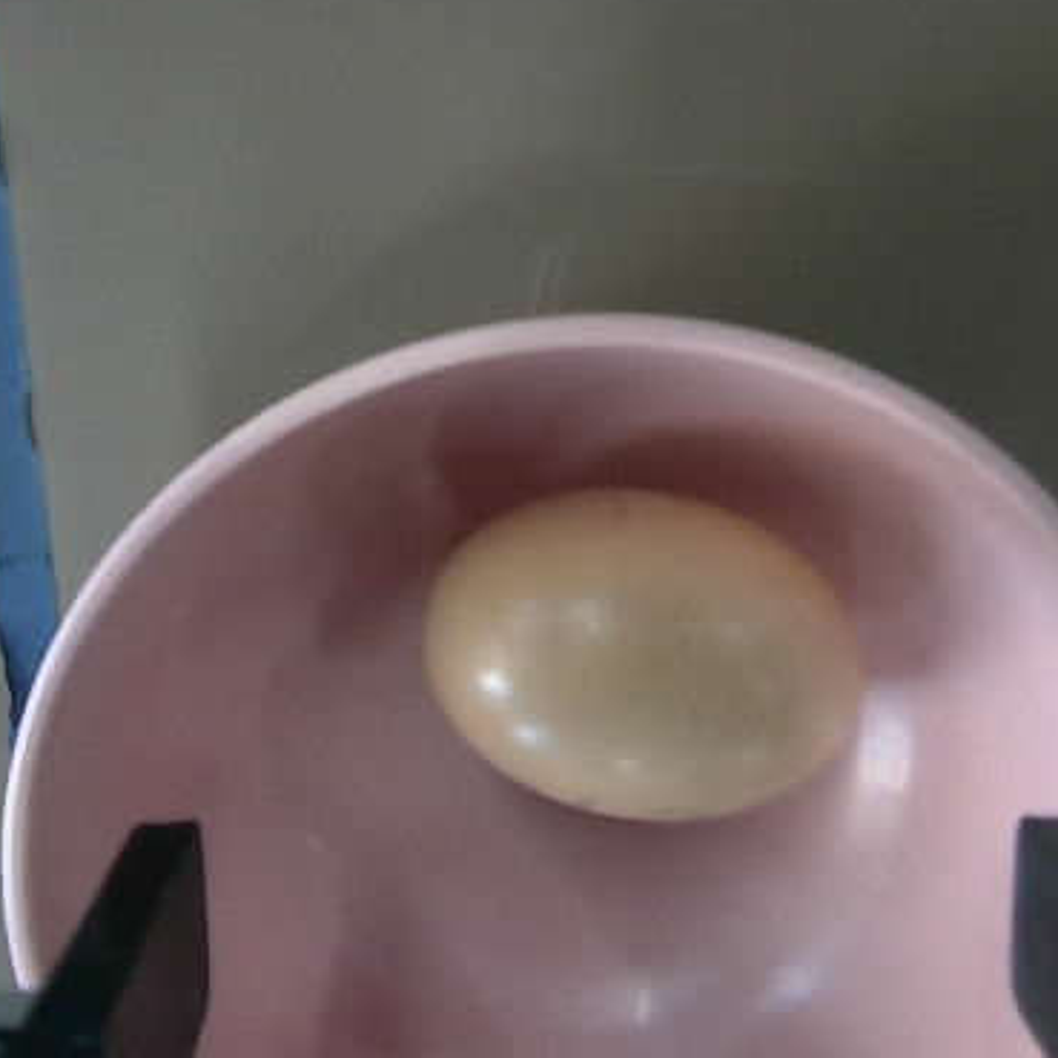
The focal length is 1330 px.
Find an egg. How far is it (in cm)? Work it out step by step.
Location: (640, 649)
Edge pixels: (425, 656), (861, 656)
Size in the image = 861 - 425 = 436 px
Physical size ≈ 5.8 cm
Depth = focal length * physical size / size in the image = 1330 * 5.8 / 436 = 17.7 cm
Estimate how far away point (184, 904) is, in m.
0.138
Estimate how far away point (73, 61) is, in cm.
18.4
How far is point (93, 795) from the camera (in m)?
0.158
